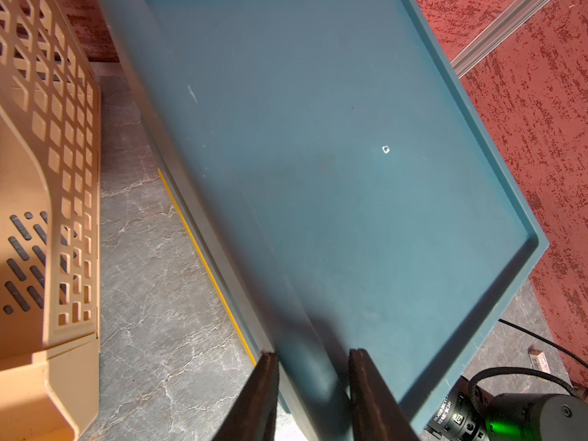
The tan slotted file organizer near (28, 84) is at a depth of 6.3 in.
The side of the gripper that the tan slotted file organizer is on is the left.
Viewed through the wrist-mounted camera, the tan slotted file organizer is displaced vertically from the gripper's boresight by 3.5 in up.
